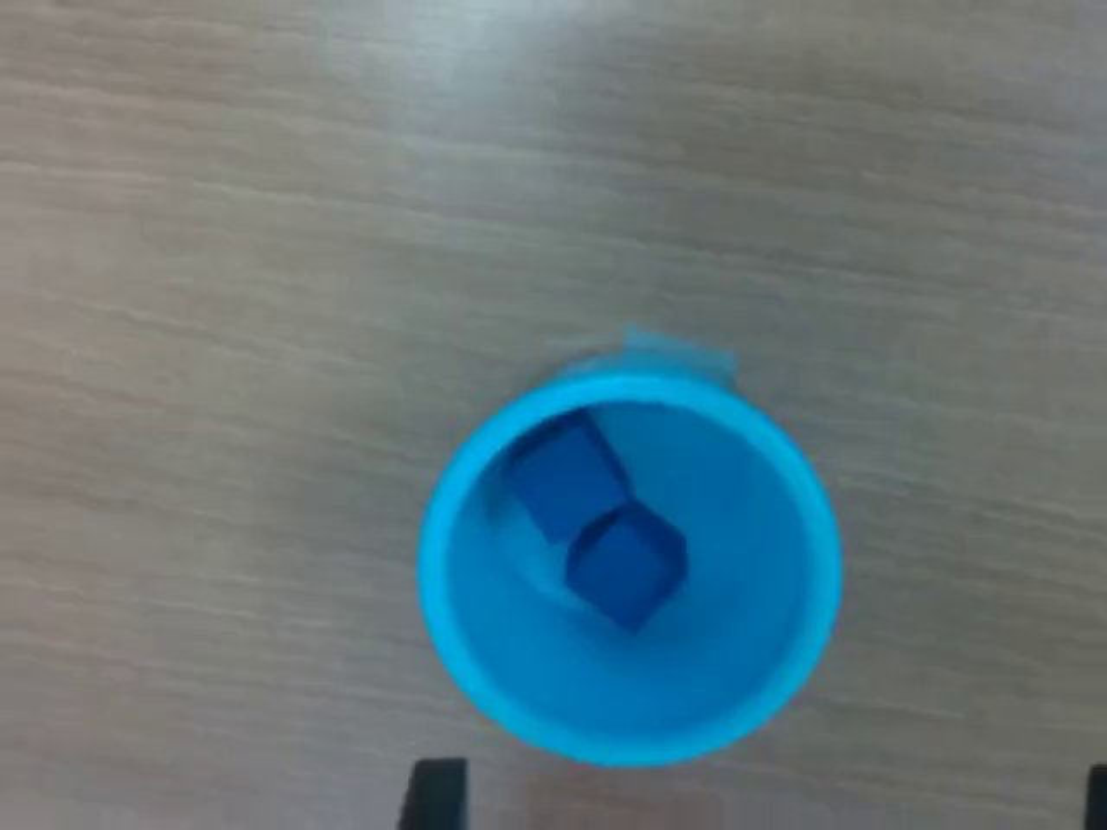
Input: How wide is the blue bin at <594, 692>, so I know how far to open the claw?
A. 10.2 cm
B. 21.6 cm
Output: A. 10.2 cm
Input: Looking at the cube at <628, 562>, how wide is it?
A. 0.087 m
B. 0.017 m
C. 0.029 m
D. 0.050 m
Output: C. 0.029 m
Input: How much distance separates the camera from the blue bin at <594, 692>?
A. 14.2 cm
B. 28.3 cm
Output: B. 28.3 cm
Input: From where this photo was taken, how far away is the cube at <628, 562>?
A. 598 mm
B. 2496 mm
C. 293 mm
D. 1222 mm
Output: C. 293 mm
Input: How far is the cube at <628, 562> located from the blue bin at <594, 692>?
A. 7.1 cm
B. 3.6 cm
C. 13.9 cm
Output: B. 3.6 cm
